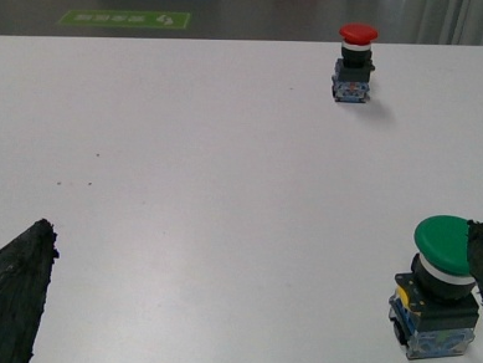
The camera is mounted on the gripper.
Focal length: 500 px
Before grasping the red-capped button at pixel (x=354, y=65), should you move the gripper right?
Yes

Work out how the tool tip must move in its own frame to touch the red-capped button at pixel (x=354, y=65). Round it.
13 centimeters to the right, 13 centimeters down, 38 centimeters forward

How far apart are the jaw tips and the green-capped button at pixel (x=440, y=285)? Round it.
18 centimeters

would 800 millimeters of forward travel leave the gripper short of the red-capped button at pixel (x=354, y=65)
No

